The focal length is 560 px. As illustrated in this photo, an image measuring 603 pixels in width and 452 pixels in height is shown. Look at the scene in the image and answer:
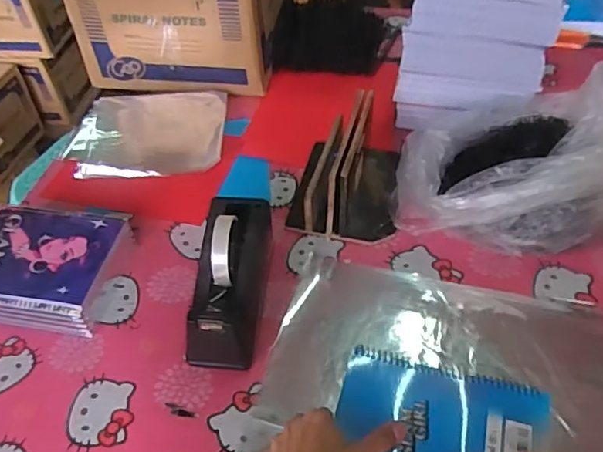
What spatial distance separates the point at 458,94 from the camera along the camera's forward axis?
2.907 ft

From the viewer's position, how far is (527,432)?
53.4cm

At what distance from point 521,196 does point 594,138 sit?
4.79 inches

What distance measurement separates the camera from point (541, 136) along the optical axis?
0.774 meters

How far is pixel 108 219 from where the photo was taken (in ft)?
2.528

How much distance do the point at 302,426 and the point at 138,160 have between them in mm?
867

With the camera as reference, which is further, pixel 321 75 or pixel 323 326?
pixel 321 75

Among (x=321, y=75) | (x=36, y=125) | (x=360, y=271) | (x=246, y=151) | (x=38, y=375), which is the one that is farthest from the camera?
(x=36, y=125)

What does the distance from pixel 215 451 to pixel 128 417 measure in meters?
0.111

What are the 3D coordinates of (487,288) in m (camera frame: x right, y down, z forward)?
(0.241, 0.081, 0.740)

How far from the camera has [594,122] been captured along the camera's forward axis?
728mm

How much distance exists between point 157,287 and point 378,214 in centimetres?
33.4

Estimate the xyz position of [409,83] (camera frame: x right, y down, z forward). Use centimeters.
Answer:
(16.9, -22.4, 90.3)

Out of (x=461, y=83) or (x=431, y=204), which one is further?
(x=461, y=83)

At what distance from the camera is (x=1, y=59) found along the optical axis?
2.281m

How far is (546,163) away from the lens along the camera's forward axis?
28.18 inches

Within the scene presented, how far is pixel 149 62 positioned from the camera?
1.055 meters

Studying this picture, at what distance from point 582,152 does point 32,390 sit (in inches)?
28.52

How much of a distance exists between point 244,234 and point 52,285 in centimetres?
24.8

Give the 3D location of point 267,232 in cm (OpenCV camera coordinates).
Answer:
(-4.4, 0.9, 72.6)

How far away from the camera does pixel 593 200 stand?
0.724m

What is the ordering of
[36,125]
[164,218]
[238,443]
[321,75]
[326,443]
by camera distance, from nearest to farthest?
[326,443]
[238,443]
[164,218]
[321,75]
[36,125]

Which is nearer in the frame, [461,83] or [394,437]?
[394,437]
